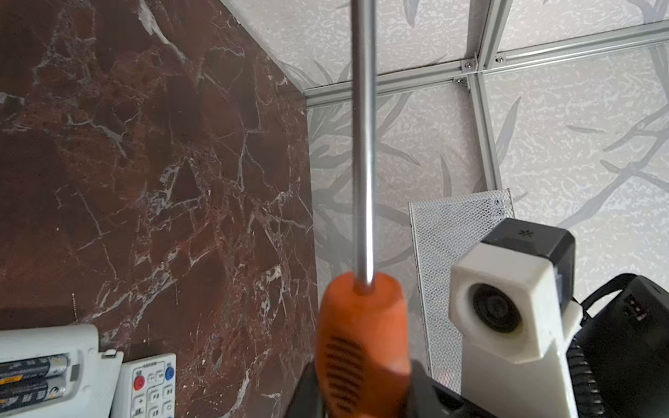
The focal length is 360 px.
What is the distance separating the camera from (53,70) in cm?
25.2

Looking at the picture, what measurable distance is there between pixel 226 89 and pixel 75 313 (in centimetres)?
28.6

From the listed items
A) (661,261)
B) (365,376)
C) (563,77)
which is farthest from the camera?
(563,77)

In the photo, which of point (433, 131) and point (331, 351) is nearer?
point (331, 351)

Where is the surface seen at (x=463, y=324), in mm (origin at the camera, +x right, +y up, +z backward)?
(51, -42, -144)

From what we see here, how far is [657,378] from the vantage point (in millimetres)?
160

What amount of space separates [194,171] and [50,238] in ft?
0.51

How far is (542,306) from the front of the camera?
120 millimetres

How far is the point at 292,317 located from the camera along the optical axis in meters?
0.59

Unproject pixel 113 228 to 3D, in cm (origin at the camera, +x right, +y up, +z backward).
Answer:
(-16.4, -1.2, -29.0)

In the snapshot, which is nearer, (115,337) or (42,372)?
(42,372)

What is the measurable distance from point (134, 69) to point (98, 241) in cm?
14.0

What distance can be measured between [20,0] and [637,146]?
88.7cm

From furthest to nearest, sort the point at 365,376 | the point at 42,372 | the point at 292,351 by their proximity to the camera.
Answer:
the point at 292,351 → the point at 42,372 → the point at 365,376

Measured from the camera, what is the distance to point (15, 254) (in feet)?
0.74

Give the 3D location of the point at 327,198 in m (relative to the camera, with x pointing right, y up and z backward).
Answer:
(-0.013, 0.025, -0.810)

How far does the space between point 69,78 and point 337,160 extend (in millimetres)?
581

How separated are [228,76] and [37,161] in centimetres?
26.6

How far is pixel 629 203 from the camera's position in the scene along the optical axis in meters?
0.65

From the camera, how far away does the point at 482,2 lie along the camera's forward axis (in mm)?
558

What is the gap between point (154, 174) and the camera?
0.33 meters

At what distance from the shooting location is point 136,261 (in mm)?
309

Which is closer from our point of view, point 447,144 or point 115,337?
point 115,337
